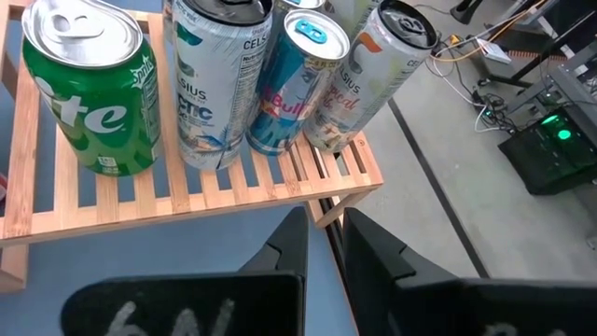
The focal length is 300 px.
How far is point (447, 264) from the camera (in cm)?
159.9
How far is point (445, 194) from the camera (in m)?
1.87
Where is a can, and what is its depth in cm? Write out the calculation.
Position in the image: (94, 74)
Endpoints: (48, 106), (152, 54)
Apparent size = sqrt((152 - 48)**2 + (106 - 54)**2) = 116 px
Physical size ~ 6.6 cm
Depth = focal length * physical size / apparent size = 300 * 6.6 / 116 = 17.1 cm
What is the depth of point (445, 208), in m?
1.81
